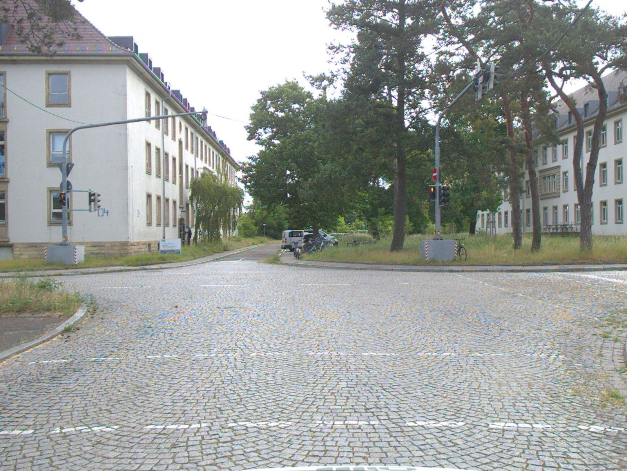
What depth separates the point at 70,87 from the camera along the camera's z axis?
39727 millimetres

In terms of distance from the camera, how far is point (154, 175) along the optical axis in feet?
153

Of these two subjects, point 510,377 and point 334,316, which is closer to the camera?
point 510,377

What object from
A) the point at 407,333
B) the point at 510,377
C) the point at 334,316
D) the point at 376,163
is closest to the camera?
the point at 510,377

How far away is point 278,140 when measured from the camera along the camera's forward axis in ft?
172

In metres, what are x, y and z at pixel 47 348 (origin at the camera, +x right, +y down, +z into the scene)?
(-3.93, 1.59, 9.47)

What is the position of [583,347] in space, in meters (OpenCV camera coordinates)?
(3.76, 1.48, 8.72)

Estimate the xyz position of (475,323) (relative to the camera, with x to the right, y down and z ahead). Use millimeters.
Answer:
(2777, 1432, 10779)

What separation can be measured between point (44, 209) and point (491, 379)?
3801 centimetres

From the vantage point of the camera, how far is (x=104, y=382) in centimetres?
696

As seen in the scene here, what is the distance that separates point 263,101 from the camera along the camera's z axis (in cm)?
4926

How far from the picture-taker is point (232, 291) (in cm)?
1753

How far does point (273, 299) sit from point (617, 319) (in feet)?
24.5

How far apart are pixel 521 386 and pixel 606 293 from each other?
35.9 feet

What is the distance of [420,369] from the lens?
23.7ft

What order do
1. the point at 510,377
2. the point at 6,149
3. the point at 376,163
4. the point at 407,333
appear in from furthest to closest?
the point at 6,149 > the point at 376,163 > the point at 407,333 > the point at 510,377

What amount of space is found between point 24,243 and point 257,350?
1404 inches

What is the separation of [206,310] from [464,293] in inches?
263

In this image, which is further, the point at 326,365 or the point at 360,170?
the point at 360,170

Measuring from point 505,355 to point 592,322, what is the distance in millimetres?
3720

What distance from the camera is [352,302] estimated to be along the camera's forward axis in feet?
46.9

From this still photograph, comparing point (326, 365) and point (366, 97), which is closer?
point (326, 365)

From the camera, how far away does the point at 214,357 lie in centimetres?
819
